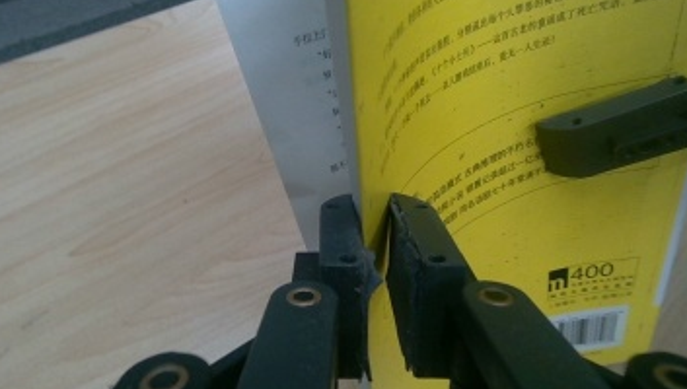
Estimate depth: point [436, 255]. -> 3.1 inches
Estimate depth: point [37, 214]. -> 9.7 inches
Estimate depth: point [551, 273]. -> 6.8 inches
Estimate depth: point [133, 304]. -> 8.8 inches
Estimate depth: point [596, 135]. -> 4.3 inches
Estimate depth: point [592, 117]. -> 4.4 inches
Give an estimate of the distance between point [133, 304] and point [578, 275]. -> 8.6 inches
Let me know the depth of point [578, 275]. -> 6.8 inches
